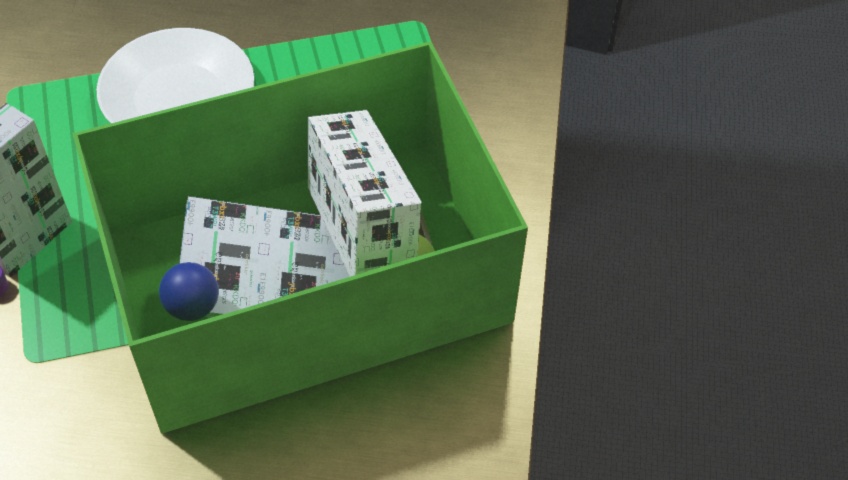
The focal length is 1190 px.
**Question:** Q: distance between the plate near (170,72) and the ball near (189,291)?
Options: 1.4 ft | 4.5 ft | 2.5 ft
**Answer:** 1.4 ft

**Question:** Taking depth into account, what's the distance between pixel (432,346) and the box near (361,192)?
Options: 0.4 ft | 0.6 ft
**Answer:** 0.6 ft

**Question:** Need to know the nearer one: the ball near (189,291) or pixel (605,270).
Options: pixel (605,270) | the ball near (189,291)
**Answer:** the ball near (189,291)

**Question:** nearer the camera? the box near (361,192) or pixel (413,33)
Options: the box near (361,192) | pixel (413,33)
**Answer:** the box near (361,192)

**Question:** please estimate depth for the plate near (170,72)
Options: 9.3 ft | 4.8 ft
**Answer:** 4.8 ft

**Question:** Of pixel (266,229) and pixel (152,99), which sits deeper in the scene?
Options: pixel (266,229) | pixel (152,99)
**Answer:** pixel (152,99)

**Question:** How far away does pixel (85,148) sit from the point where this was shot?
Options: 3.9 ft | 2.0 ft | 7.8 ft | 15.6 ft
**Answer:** 3.9 ft

